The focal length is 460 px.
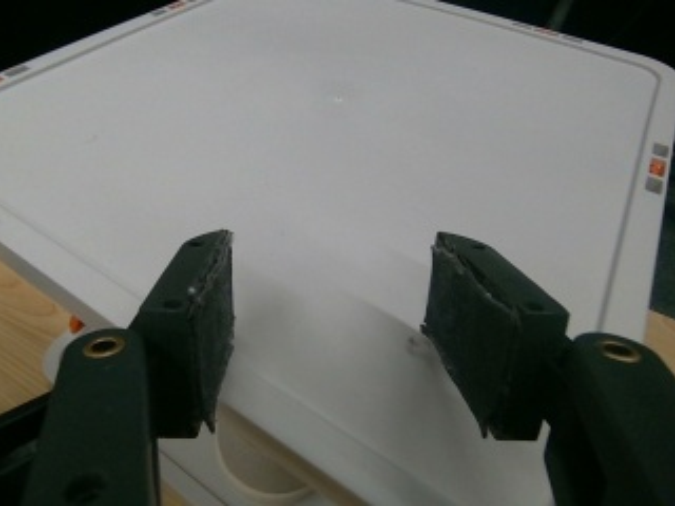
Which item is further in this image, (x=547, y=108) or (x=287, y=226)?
(x=547, y=108)

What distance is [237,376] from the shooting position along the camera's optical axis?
9.2cm

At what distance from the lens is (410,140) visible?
184 millimetres

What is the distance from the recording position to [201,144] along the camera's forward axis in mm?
166

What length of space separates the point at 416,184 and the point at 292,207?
0.153ft

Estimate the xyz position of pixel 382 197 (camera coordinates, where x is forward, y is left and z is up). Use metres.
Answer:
(0.160, -0.015, 0.019)

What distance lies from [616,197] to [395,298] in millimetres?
95

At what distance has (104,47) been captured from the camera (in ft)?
0.673

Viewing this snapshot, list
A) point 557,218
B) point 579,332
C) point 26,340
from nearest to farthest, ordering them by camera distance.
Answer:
point 579,332, point 557,218, point 26,340

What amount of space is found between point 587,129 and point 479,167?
58 millimetres

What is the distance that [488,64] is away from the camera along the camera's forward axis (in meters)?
0.234

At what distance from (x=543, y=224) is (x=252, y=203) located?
0.096 m

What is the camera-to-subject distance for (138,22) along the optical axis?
0.226 metres

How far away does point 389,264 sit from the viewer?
0.139m

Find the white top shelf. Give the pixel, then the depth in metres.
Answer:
(323,127), 0.183 metres

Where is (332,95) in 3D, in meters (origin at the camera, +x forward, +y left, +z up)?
(0.200, 0.003, 0.068)

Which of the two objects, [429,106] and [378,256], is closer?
[378,256]

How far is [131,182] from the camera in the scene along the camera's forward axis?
0.147 m
